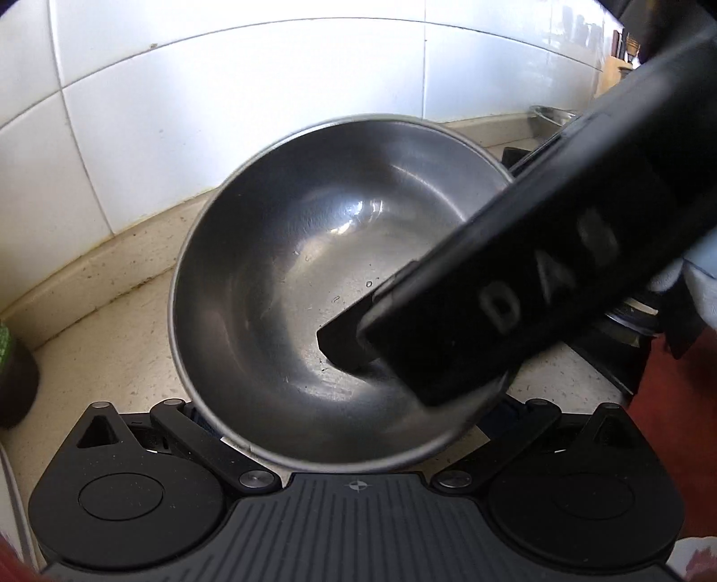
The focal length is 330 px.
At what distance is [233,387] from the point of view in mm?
108

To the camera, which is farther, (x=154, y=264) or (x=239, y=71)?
(x=154, y=264)

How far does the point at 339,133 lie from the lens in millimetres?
113

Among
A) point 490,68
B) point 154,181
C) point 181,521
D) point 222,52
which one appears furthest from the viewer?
point 490,68

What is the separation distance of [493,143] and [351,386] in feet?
1.45

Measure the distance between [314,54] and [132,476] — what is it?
298 millimetres

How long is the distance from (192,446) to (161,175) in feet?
0.72

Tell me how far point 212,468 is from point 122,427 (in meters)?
0.03

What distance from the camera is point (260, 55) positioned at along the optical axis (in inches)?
7.80

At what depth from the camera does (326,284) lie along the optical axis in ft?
0.45

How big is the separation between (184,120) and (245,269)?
160 mm

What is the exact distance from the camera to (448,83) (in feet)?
1.06

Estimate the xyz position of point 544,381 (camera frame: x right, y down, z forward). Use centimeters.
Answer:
(10.6, 4.5, 16.6)

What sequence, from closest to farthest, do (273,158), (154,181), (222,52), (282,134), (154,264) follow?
(273,158), (222,52), (154,181), (154,264), (282,134)

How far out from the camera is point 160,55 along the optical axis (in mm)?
152

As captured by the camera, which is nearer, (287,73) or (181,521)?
(181,521)

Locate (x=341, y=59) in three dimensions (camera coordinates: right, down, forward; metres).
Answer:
(-0.014, -0.214, 0.239)

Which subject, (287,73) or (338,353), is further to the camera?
(287,73)

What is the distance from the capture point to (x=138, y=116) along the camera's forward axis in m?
0.17

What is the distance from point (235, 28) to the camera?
0.17m

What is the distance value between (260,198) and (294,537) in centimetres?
11.8

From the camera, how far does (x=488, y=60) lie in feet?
1.09

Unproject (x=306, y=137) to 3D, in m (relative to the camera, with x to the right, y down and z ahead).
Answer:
(-0.019, -0.062, 0.114)
